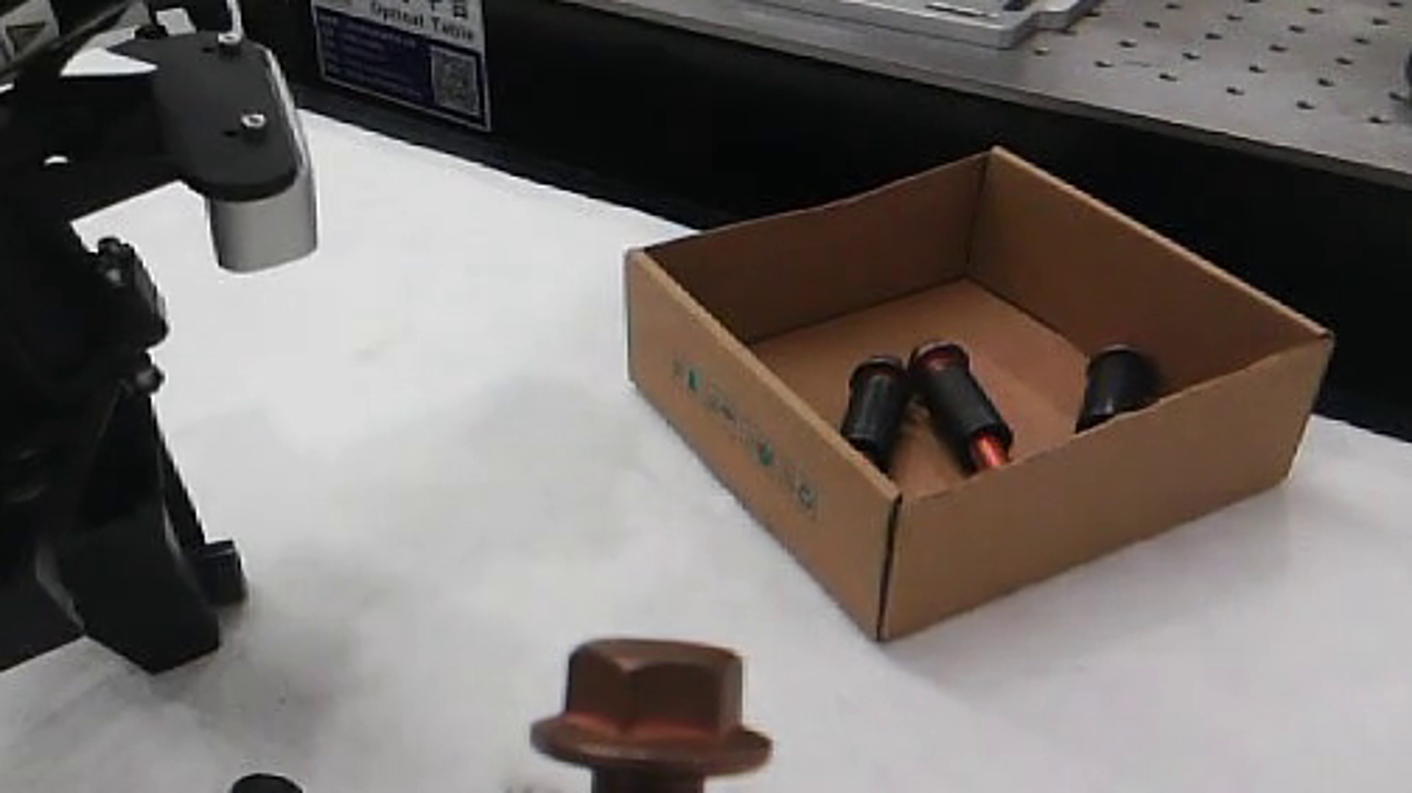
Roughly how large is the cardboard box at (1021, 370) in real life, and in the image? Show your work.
Actual size ≈ 16.6 cm
Edges: (706, 461), (1269, 300)
Apparent size = √((1269 - 706)² + (461 - 300)²) = 586 px
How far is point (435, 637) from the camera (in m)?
0.37
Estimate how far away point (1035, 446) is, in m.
0.42
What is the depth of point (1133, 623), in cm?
36.7
